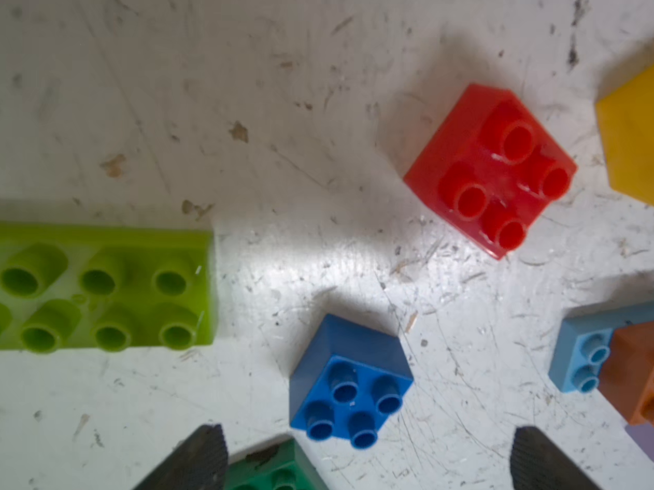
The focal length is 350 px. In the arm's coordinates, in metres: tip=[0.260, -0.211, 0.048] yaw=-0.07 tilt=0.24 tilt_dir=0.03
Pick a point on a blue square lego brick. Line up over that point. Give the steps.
Blue square lego brick: pixel (351, 379)
Where the gripper would land: (357, 397)
Gap right in the image: about -0.003 m
Gap up in the image: about 0.009 m
Image right, in the arm's axes = (cos(yaw), sin(yaw)) = (cos(-0.07), sin(-0.07)) = (0.998, -0.070)
Image up, in the arm's axes = (-sin(yaw), cos(yaw)) = (0.070, 0.998)
Move = gap right * image right + gap up * image up = -0.003 * (0.998, -0.070) + 0.009 * (0.070, 0.998) = (-0.002, 0.009) m
Target = tip + move = (0.260, -0.211) + (-0.002, 0.009) = (0.258, -0.202) m
Length of the move = sqrt((-0.002)^2 + 0.009^2) = 0.009 m
Lined up before moving (within 0.02 m)? 0.009 < 0.02, so yes
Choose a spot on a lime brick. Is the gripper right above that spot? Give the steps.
Lime brick: pixel (40, 288)
Where the gripper would land: (357, 397)
Gap right in the image: about -0.074 m
Gap up in the image: about 0.044 m
Image right, in the arm's axes = (cos(yaw), sin(yaw)) = (cos(-0.07), sin(-0.07)) = (0.998, -0.070)
Image up, in the arm's axes = (-sin(yaw), cos(yaw)) = (0.070, 0.998)
Move = gap right * image right + gap up * image up = -0.074 * (0.998, -0.070) + 0.044 * (0.070, 0.998) = (-0.071, 0.049) m
Target = tip + move = (0.260, -0.211) + (-0.071, 0.049) = (0.189, -0.162) m
Length of the move = sqrt((-0.071)^2 + 0.049^2) = 0.086 m
Lined up (within 0.02 m)? 0.086 >= 0.02, so no
